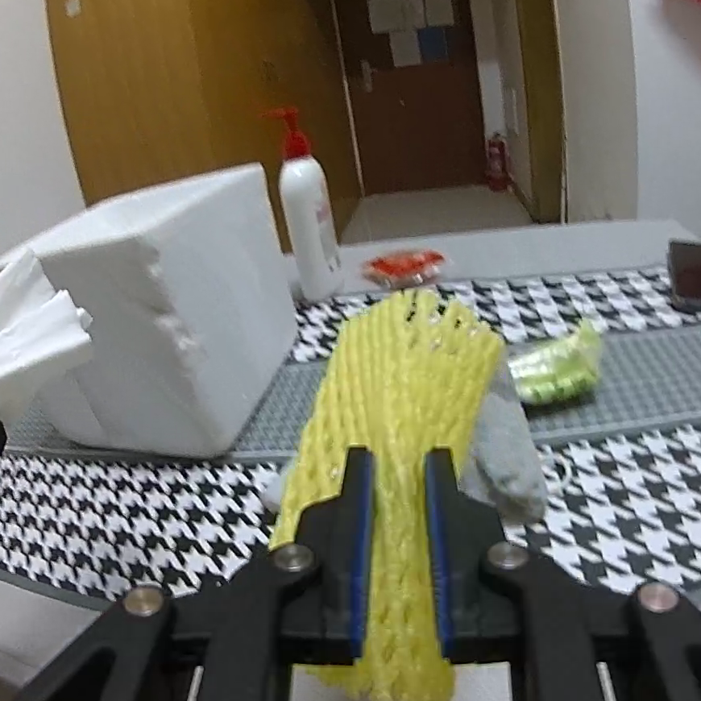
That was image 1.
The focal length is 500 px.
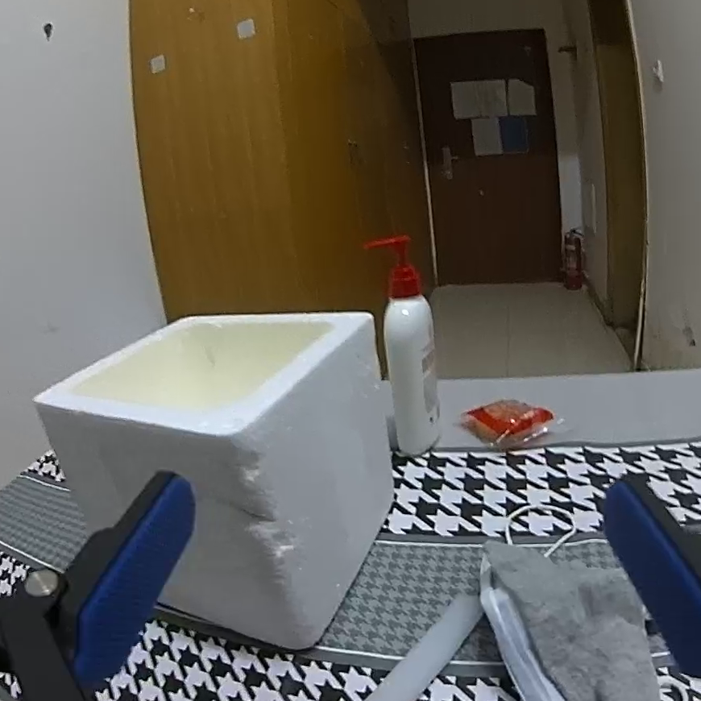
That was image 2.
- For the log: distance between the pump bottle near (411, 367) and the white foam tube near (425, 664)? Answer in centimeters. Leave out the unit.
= 25.3
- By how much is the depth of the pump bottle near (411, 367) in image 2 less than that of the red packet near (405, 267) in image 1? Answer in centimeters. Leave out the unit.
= 7.5
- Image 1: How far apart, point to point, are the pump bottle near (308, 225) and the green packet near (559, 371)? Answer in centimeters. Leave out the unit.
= 28.3
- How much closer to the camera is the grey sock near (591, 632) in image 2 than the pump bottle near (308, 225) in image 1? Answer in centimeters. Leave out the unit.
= 25.5
